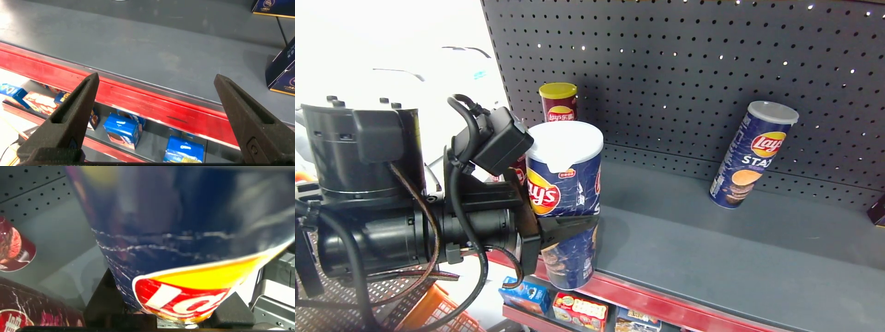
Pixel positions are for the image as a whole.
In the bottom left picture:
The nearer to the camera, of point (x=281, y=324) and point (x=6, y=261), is point (x=6, y=261).
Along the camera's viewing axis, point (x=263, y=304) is 394 mm out.
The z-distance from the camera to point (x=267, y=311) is 390 mm.
